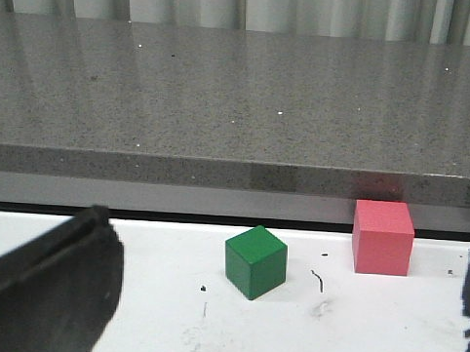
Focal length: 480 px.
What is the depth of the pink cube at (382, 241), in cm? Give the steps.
Actual size: about 8.1 cm
Edges: (381, 273), (385, 202)
Apparent size = sqrt((385 - 381)^2 + (273 - 202)^2) = 71 px
Depth = focal length * actual size / apparent size = 480 * 8.1 / 71 = 54.8 cm
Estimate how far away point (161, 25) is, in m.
1.11
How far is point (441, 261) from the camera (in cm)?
57.0
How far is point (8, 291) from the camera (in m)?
0.07
